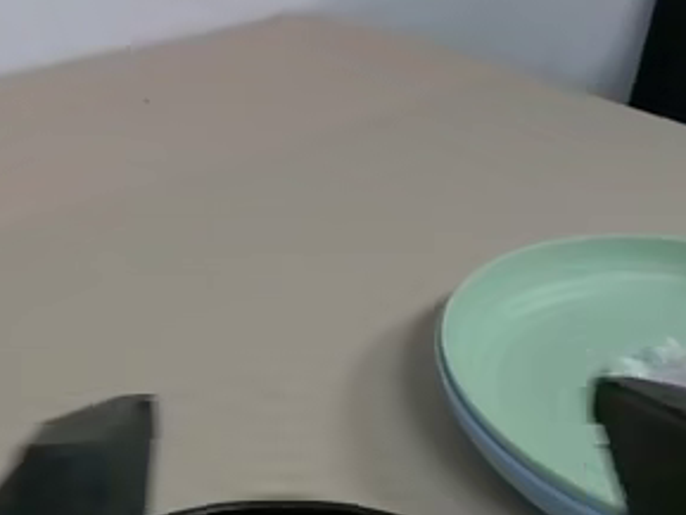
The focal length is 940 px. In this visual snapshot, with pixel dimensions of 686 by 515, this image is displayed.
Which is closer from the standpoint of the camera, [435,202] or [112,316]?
[112,316]

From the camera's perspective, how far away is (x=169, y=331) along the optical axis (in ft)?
1.25

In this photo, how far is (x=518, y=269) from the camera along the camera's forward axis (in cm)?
39.6

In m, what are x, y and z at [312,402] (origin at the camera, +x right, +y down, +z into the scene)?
(-0.011, 0.055, 0.348)

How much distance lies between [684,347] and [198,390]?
0.19 m

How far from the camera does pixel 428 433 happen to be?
33.6 centimetres

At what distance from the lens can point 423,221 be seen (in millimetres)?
486

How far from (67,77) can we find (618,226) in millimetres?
378

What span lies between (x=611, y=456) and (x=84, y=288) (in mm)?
331

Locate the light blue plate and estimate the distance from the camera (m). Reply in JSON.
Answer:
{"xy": [516, 473], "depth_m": 0.287}

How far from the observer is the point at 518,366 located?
0.36m

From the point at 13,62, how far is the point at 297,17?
0.884 ft

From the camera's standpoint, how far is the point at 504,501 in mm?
308

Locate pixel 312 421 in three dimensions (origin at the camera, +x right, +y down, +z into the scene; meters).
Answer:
(-0.011, 0.060, 0.338)

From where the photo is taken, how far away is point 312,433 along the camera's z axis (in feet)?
1.09

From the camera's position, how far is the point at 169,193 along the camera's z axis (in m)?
0.49
